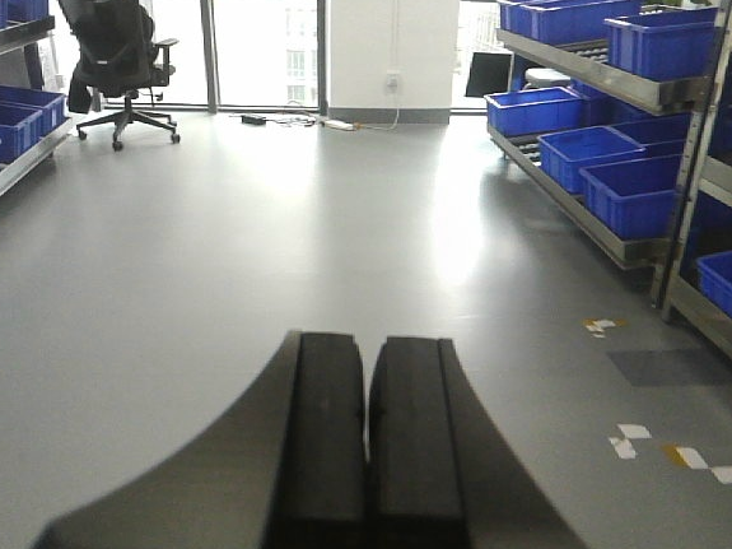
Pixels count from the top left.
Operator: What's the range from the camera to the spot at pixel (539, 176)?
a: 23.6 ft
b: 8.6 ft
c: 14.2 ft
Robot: b
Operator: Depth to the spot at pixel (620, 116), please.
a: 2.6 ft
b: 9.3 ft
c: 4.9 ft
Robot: b
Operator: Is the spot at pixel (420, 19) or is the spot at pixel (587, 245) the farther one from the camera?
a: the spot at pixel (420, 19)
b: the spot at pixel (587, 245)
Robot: a
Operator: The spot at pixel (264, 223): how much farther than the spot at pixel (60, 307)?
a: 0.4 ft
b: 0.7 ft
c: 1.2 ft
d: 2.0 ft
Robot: d
